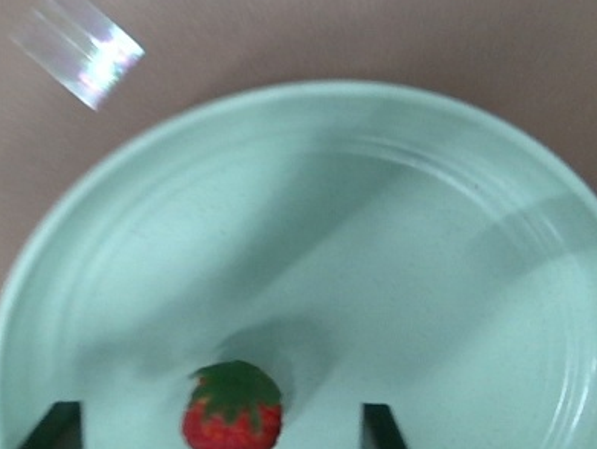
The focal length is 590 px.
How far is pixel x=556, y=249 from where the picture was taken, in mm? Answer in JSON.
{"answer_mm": 181}
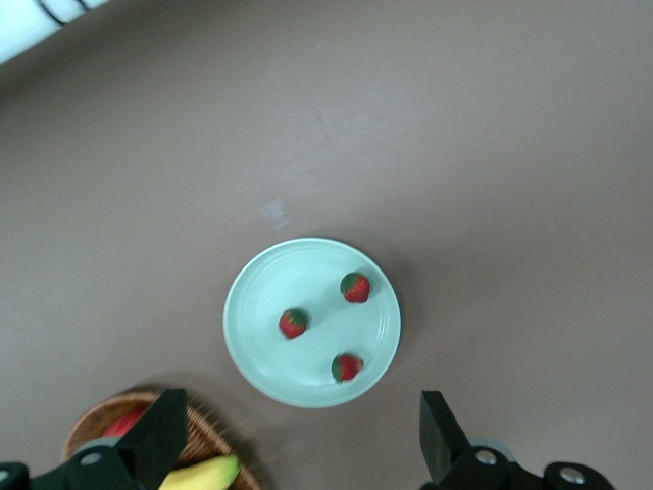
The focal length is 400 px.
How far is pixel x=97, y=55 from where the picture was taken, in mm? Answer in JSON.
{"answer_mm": 429}
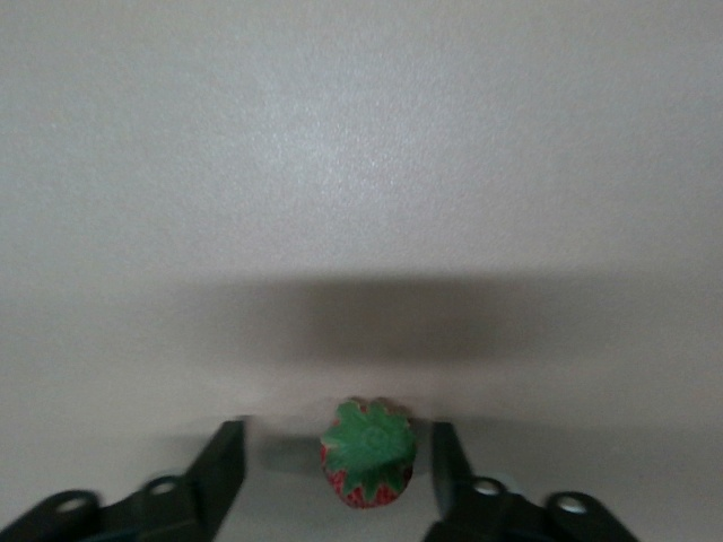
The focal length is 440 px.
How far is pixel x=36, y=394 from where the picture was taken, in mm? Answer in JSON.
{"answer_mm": 154}
